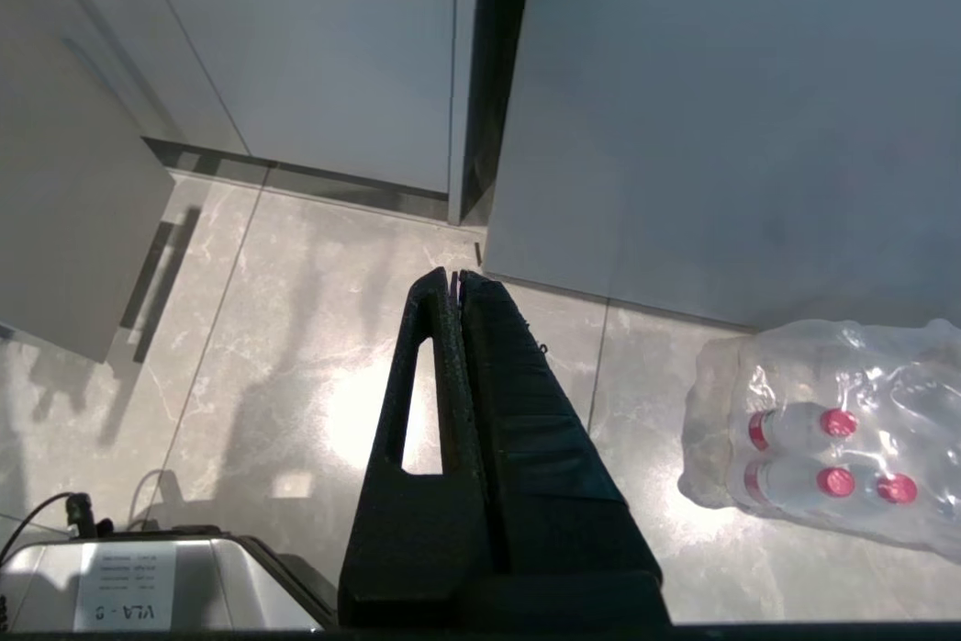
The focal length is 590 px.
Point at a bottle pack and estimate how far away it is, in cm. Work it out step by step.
Position in the image: (846, 439)
Edges: (836, 322), (836, 531)
Size in pixels = 531 - 322 = 209 px
Actual size ≈ 25.2 cm
Distance from the camera = focal length * actual size / size in pixels = 590 * 25.2 / 209 = 71.1 cm
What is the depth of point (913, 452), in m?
0.65
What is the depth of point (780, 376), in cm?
75.4
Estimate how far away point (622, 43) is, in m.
0.45
